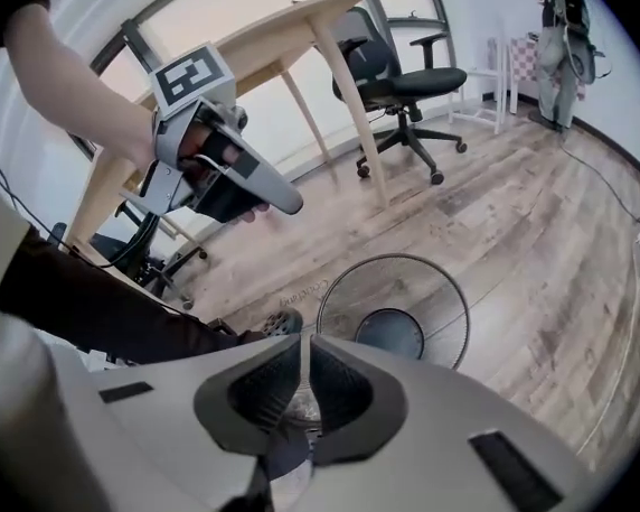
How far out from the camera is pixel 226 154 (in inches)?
4.21

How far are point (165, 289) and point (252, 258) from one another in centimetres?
74.3

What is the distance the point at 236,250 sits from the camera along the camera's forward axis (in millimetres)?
933

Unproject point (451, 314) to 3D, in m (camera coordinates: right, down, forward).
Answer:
(0.382, 0.167, 0.410)

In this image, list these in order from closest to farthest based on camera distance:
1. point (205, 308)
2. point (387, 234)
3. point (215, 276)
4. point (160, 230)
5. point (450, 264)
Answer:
1. point (450, 264)
2. point (387, 234)
3. point (205, 308)
4. point (215, 276)
5. point (160, 230)

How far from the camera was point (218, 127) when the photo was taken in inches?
3.85

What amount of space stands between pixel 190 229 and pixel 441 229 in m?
1.718

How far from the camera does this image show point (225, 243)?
102.7cm

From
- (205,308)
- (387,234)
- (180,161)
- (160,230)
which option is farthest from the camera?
(160,230)

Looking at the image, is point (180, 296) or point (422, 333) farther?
point (180, 296)

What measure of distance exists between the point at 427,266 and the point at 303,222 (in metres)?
0.595

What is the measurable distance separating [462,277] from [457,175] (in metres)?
0.569

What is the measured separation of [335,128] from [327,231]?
116.7 cm

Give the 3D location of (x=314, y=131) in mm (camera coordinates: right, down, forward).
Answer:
(-23, -803, 947)

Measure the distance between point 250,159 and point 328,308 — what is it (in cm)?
52.2

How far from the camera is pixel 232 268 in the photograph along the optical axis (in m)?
0.858

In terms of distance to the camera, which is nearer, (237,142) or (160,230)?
(237,142)

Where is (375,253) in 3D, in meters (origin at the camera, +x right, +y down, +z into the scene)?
(0.206, -0.008, 0.614)

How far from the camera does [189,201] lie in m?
0.137

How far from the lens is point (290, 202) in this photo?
129 millimetres

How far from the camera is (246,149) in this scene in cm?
10.7

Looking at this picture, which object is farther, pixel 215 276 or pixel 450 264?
pixel 215 276

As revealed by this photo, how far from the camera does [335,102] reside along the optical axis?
1.133 m
